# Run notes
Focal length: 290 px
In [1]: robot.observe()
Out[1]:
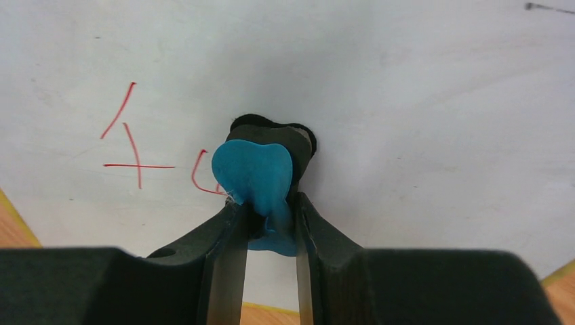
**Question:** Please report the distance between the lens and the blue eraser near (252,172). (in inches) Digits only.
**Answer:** 4.4

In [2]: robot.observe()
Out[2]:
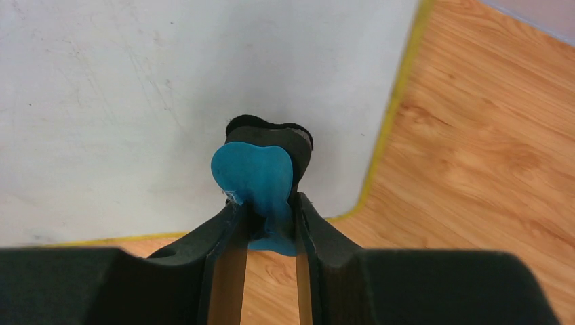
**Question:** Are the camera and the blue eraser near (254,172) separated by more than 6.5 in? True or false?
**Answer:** False

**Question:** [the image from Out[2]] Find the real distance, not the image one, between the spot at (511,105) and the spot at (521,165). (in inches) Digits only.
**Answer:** 2.4

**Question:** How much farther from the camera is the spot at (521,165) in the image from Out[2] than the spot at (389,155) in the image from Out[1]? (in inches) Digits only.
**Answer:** 5.8

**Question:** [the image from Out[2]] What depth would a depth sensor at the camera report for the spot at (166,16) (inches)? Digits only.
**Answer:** 4.6

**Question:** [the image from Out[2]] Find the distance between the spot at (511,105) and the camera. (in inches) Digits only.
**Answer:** 11.5

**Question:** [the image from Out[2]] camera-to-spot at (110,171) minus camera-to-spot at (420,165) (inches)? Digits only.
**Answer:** -4.1

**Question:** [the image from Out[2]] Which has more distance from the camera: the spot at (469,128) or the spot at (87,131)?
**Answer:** spot at (469,128)

